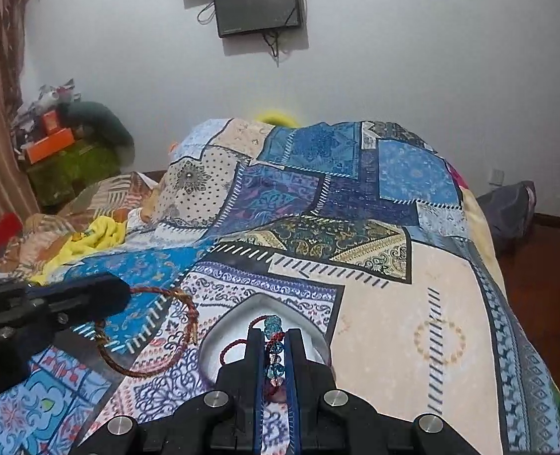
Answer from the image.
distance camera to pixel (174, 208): 25 inches
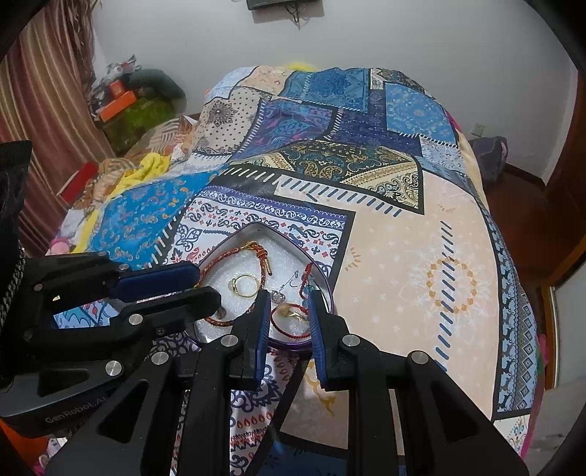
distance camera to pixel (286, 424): 4 inches
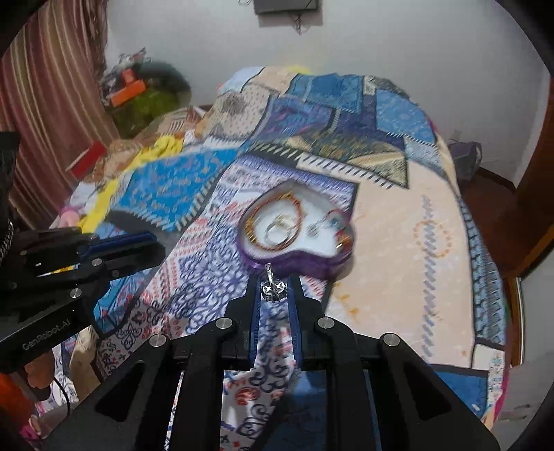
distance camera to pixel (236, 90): 23 inches
